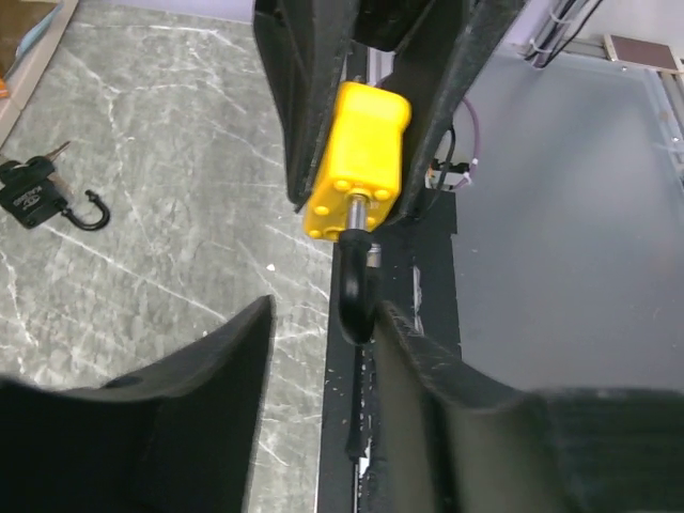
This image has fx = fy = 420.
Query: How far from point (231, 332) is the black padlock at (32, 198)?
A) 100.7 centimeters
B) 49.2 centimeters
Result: B)
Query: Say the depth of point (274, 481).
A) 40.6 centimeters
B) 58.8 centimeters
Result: A)
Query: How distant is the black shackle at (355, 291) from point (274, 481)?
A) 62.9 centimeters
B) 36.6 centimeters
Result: B)
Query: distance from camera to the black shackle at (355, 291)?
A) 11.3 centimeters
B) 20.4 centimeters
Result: A)
